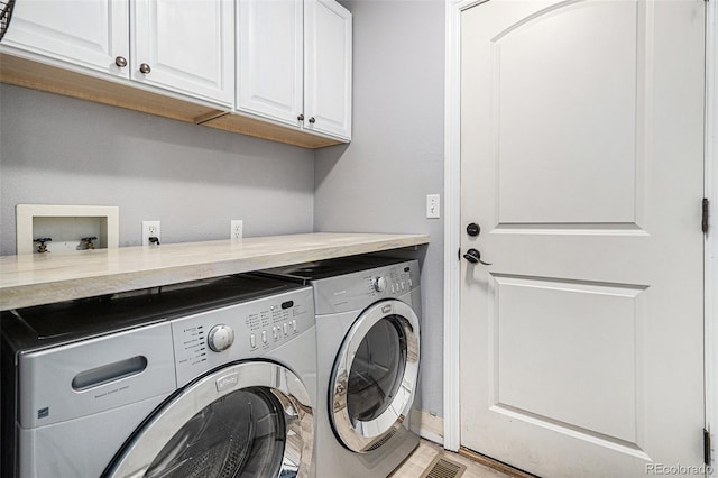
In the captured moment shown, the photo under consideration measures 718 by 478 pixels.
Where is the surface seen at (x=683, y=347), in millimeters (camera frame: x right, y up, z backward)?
(1130, -377, -1205)

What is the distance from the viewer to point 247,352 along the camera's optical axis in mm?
896

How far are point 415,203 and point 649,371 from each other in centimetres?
115

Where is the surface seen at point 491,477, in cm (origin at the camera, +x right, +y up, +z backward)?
(58, -103, -150)

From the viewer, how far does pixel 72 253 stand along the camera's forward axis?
44.2 inches

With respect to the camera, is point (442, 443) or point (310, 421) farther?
point (442, 443)

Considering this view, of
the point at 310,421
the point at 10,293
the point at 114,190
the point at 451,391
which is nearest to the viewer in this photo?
the point at 10,293

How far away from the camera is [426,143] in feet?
5.76

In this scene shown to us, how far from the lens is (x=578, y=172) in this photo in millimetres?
1378

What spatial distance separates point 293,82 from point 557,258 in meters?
1.41

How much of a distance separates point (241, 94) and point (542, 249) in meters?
1.41

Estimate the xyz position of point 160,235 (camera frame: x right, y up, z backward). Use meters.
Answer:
(-0.85, 0.02, -1.49)

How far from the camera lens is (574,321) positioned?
140 centimetres

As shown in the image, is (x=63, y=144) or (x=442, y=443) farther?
(x=442, y=443)

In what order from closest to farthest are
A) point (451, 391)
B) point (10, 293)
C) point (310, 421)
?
point (10, 293) → point (310, 421) → point (451, 391)

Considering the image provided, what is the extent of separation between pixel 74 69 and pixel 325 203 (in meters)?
1.33

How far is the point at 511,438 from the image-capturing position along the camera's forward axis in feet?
5.07

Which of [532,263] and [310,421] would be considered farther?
[532,263]

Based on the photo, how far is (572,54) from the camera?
138cm

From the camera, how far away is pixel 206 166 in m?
1.66

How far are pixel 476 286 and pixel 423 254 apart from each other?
31cm

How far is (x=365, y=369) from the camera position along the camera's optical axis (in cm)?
144

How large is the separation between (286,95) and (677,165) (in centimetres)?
156
